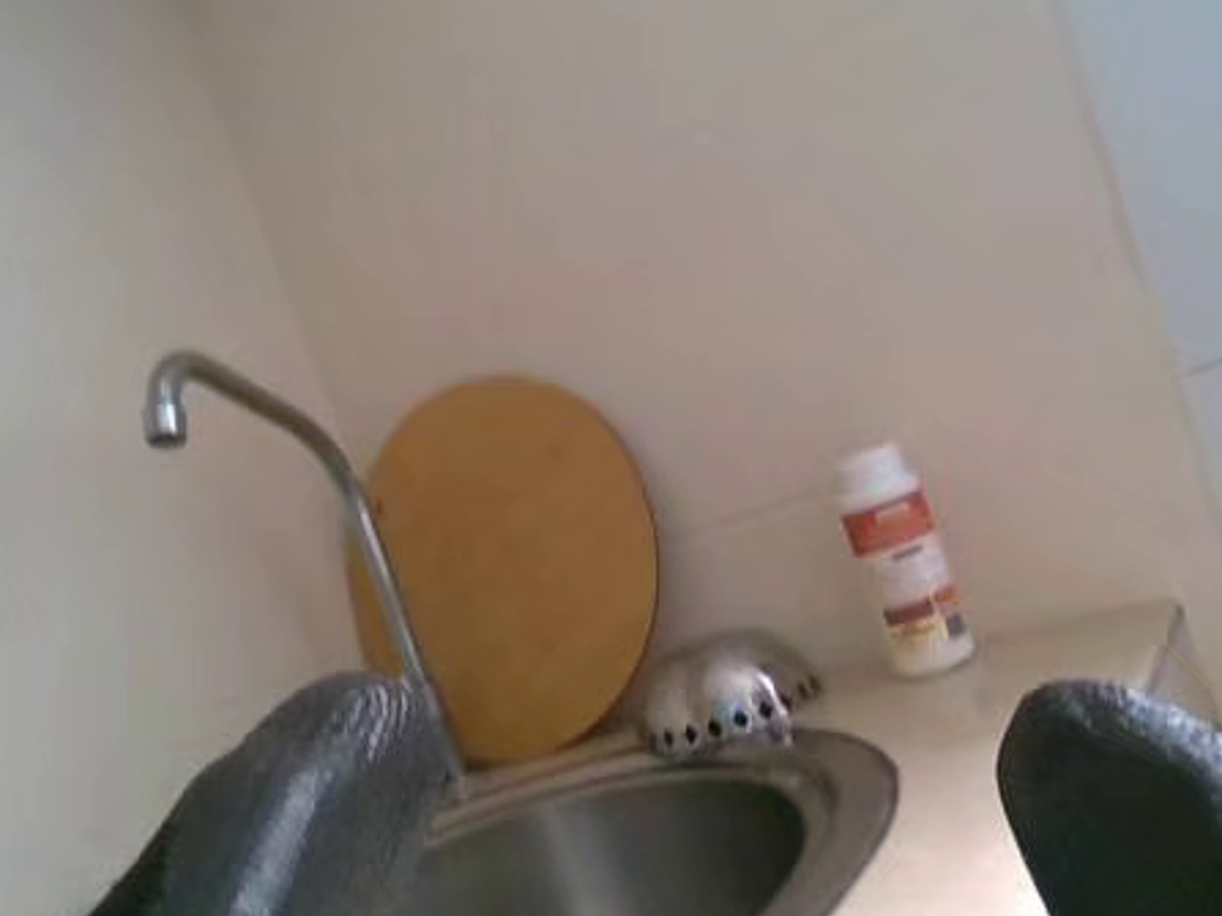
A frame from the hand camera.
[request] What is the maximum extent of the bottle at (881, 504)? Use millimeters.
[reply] 133 millimetres
